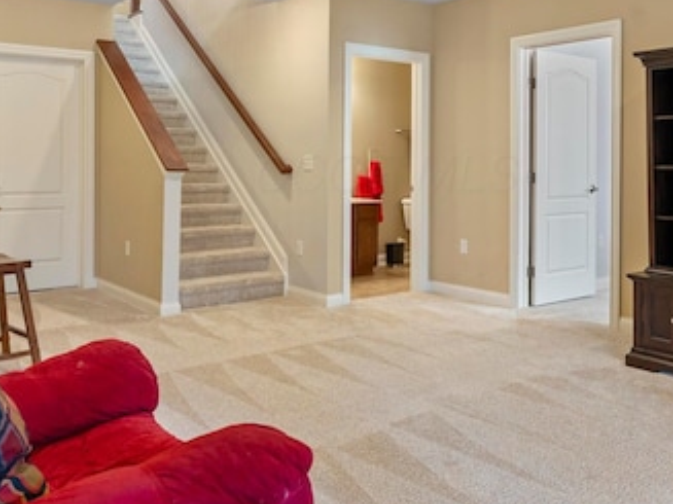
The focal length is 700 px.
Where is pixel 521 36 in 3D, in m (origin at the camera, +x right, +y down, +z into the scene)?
(1.39, -1.62, 5.03)

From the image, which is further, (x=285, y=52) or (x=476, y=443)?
(x=285, y=52)

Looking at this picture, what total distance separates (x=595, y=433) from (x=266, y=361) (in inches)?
72.5

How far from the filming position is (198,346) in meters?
4.37

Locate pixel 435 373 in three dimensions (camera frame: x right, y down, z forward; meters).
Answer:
(0.54, 0.64, 3.83)

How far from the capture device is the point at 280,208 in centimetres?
595

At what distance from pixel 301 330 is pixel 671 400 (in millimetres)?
2314

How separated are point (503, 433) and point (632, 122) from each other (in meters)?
2.39

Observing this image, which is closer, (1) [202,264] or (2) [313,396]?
(2) [313,396]

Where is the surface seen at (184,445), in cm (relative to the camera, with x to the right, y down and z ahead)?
(-29, 37, 145)

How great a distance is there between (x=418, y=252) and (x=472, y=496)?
11.7ft

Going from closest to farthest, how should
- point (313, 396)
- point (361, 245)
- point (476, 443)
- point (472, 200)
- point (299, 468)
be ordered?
point (299, 468), point (476, 443), point (313, 396), point (472, 200), point (361, 245)

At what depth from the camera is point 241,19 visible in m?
6.25

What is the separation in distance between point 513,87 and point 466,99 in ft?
1.64

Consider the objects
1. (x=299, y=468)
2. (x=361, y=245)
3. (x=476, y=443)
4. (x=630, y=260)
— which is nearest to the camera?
(x=299, y=468)

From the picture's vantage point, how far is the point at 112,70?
584 centimetres

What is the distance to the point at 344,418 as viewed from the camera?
10.6ft

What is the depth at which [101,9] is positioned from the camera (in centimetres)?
613

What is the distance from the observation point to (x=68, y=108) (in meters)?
6.10

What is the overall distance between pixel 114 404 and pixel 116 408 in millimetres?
13

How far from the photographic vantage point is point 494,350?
424cm

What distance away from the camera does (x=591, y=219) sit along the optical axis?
18.9 feet

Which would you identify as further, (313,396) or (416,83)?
(416,83)
